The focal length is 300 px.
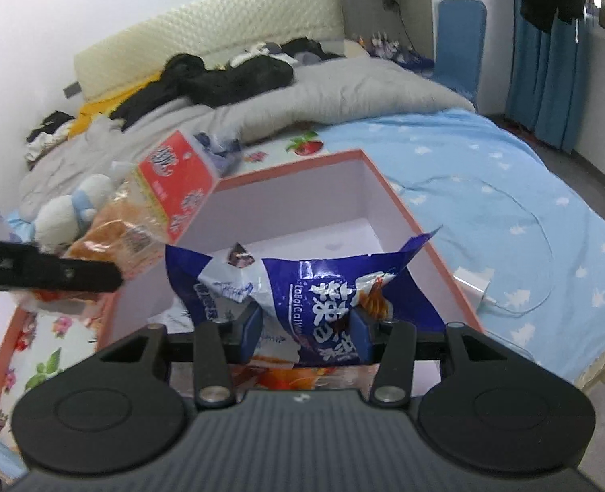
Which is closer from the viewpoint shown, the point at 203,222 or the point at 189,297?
the point at 189,297

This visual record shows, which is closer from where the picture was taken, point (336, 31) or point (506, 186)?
point (506, 186)

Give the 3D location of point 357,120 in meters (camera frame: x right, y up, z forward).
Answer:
(0.138, 0.313, 0.694)

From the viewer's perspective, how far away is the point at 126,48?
4.406 feet

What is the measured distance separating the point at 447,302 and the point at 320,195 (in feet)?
0.803

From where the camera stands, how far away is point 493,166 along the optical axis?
50.4 centimetres

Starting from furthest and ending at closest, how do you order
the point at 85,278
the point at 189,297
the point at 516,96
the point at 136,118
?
the point at 516,96
the point at 136,118
the point at 189,297
the point at 85,278

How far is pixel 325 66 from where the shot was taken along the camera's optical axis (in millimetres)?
929

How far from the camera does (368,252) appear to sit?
40.1cm

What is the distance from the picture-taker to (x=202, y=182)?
16.8 cm

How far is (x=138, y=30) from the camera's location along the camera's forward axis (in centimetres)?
129.6

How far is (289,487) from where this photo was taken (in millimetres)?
35

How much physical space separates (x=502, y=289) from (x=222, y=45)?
191.3cm

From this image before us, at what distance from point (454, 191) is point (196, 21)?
181.8 centimetres

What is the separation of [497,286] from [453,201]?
18.0 centimetres

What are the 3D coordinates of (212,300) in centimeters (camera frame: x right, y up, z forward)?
(-4.7, -2.9, 15.2)

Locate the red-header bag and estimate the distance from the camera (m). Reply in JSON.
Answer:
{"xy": [170, 189], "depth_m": 0.179}

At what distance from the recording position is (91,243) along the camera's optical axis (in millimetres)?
160
